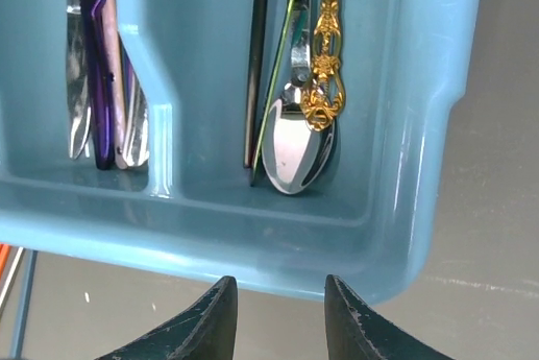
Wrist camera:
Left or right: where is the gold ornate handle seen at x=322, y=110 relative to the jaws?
right

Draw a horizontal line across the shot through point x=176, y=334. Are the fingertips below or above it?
above

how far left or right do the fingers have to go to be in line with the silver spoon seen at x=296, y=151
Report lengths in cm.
right 0.7 cm

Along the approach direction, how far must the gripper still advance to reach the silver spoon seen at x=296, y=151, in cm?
9.6 cm

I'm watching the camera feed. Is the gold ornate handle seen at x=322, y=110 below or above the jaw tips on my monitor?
above

